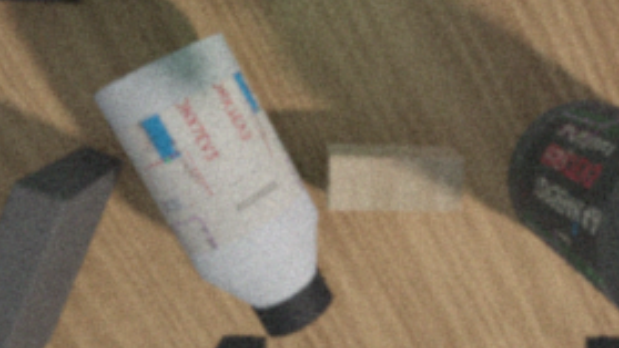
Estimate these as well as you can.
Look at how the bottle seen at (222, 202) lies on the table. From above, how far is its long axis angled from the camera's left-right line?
62°
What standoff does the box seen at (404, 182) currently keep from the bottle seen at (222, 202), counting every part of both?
0.4 centimetres
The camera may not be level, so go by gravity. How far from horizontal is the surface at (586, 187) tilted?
90°
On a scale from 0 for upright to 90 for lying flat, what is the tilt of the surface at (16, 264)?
90°
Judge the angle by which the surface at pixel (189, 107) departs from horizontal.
17°
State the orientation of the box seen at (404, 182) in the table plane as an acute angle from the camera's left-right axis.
2°
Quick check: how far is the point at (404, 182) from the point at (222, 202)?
7.1 centimetres
